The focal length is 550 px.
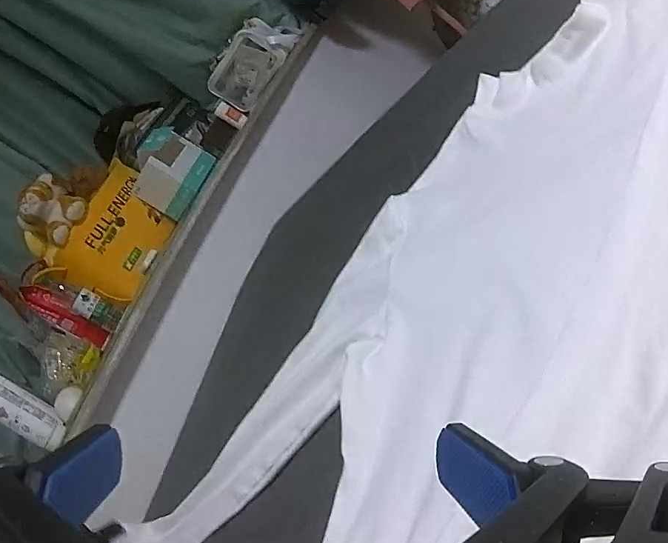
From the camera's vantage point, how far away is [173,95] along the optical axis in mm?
1654

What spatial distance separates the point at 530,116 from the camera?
1.193 feet

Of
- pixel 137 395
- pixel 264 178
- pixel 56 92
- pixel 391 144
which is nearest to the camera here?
pixel 391 144

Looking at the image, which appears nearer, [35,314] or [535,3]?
[535,3]

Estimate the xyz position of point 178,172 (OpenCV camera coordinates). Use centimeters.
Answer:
(-38.9, -25.4, 134.0)

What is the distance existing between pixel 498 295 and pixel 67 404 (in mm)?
735

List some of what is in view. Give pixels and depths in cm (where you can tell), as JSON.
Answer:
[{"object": "sleeve", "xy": [299, 404]}, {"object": "grey bed", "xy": [313, 248]}, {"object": "yellow bag", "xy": [114, 239], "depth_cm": 130.4}, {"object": "white long-sleeve shirt", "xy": [640, 202], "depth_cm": 23.2}, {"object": "ledge", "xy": [195, 225], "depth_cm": 99.6}]

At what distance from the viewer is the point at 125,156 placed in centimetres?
149.3

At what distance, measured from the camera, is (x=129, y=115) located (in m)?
1.605

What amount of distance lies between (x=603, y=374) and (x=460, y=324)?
0.120 metres

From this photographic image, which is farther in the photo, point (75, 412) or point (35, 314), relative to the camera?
point (35, 314)

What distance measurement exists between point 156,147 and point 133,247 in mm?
267

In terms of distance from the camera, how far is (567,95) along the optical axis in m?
0.335

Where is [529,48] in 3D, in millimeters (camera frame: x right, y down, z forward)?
(168, -189, 420)

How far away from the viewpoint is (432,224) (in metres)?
0.407

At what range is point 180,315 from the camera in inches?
35.97

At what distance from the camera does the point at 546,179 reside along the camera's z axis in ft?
1.031
